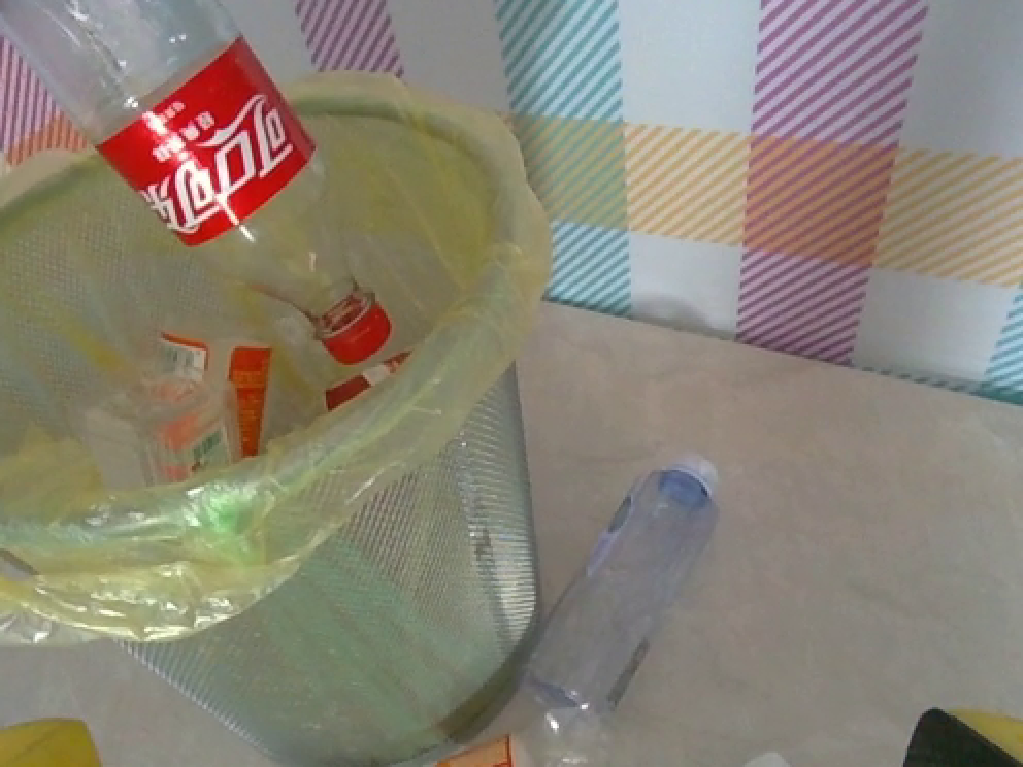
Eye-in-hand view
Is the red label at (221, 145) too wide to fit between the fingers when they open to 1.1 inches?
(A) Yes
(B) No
(A)
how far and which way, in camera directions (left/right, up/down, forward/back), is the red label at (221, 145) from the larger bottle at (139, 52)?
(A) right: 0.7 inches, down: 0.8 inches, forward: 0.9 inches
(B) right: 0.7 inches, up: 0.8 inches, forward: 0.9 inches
(A)
